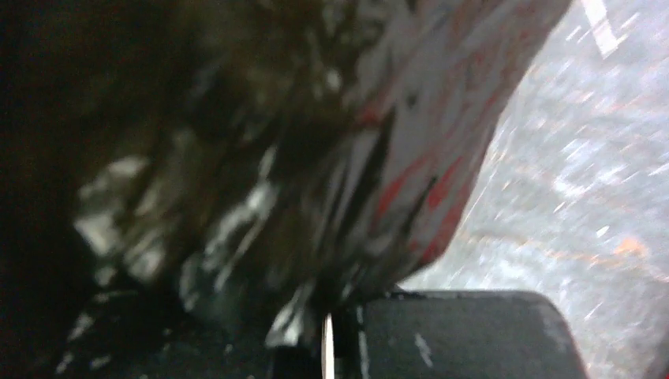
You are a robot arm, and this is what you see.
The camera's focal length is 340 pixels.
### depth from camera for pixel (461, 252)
~10.0in.

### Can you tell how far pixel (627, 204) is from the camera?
~9.2in.

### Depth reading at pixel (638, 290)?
~9.3in.

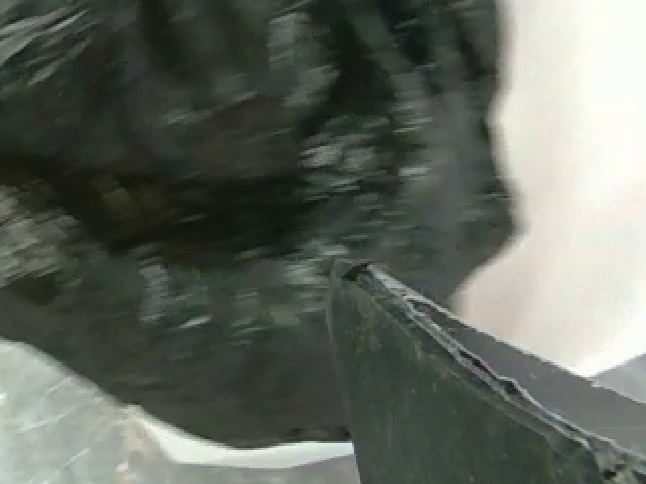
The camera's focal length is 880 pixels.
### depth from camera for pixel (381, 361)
~5.1in.

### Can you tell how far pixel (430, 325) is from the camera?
~4.6in.

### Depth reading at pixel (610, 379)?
~22.2in.

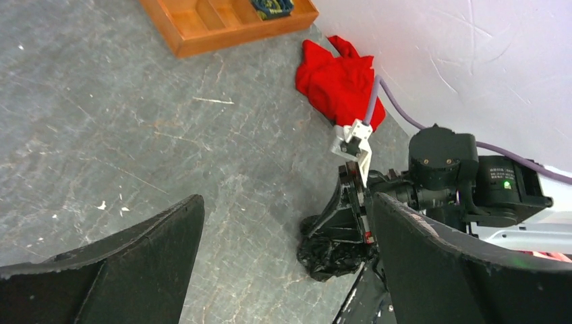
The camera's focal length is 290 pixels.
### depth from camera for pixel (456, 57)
~24.0in.

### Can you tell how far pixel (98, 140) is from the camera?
~14.8in.

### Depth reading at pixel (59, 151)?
~13.8in.

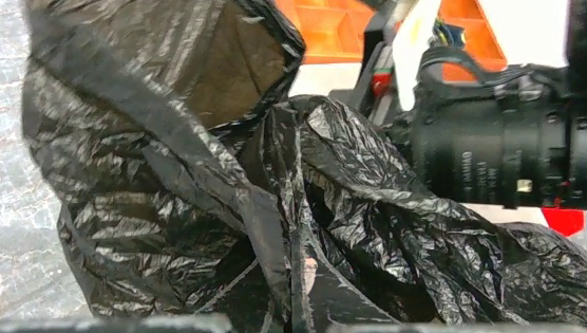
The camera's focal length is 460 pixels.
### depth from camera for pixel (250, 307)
~3.2in.

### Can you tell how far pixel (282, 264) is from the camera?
~4.2in.

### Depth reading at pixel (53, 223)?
~18.3in.

